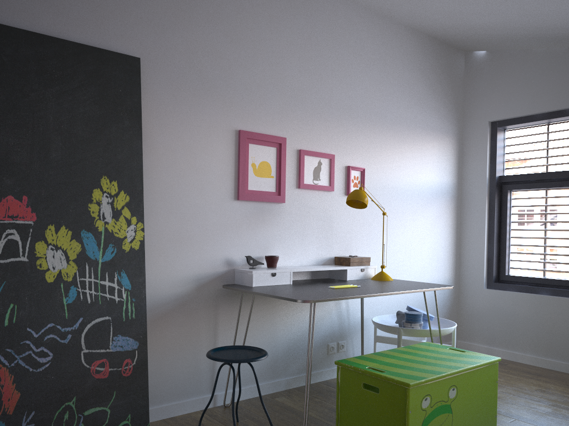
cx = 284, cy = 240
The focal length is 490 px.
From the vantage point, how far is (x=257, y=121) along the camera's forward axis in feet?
10.4

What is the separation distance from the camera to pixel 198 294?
2.95 metres

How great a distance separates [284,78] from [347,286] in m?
1.46

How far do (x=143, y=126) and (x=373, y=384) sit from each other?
1.82m

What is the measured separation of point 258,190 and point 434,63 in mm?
2268

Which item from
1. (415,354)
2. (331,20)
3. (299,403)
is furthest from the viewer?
(331,20)

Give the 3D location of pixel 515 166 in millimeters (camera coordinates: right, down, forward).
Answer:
(2090, -665, 4454)

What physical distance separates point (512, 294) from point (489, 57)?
2.15 metres

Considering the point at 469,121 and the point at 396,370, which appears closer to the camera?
the point at 396,370

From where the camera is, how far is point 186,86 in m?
2.86

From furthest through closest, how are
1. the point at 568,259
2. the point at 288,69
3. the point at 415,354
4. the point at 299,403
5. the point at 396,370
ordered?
1. the point at 568,259
2. the point at 288,69
3. the point at 299,403
4. the point at 415,354
5. the point at 396,370

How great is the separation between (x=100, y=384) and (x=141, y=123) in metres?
1.35

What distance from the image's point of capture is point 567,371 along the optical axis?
12.9 feet

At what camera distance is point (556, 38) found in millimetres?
3758

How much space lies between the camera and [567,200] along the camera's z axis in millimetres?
4113

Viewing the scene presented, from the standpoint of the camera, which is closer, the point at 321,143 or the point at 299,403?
the point at 299,403

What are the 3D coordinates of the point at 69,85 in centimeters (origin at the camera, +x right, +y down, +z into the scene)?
(-105, -76, 241)

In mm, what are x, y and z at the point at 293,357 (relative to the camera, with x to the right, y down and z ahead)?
(64, 820, 3428)

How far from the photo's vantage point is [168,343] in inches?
112

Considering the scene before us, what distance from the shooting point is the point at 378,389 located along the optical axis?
2749 mm

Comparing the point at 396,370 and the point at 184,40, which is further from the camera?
the point at 184,40

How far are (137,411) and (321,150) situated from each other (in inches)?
82.7

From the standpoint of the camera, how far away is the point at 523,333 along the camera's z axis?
13.8 ft
